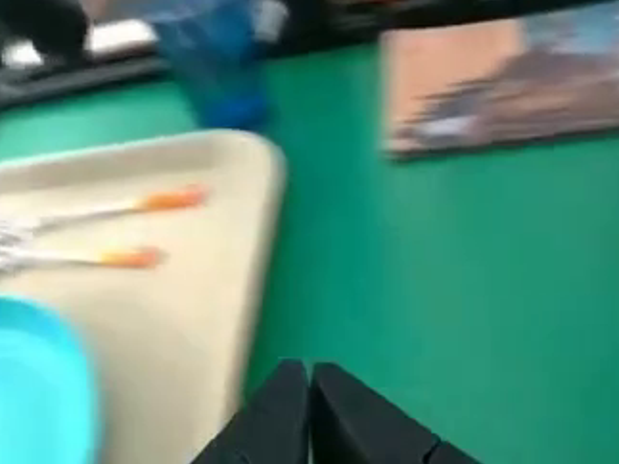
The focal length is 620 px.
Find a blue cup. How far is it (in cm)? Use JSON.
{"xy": [198, 16], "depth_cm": 44.6}
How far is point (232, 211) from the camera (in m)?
0.450
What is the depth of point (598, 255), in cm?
34.0
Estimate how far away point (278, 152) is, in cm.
49.0
